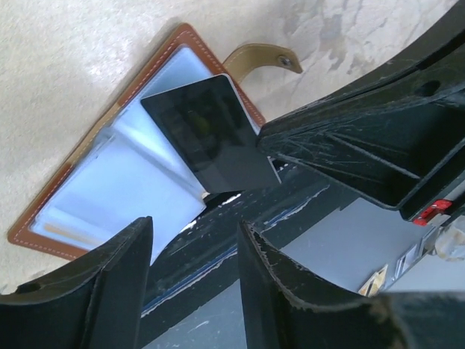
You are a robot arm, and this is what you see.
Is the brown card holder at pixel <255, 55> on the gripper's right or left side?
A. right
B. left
A
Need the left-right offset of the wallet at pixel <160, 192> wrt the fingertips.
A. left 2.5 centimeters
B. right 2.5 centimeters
A
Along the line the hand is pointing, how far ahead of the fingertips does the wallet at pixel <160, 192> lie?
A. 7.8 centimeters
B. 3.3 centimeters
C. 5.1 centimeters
C
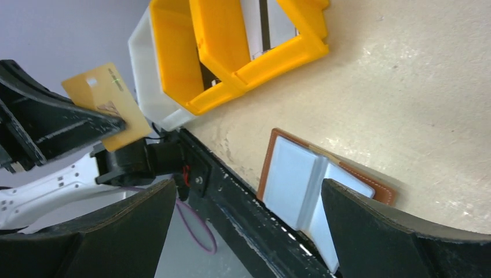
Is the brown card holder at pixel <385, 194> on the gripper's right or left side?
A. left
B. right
B
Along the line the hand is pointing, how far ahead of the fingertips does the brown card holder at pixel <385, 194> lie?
3.1 centimeters
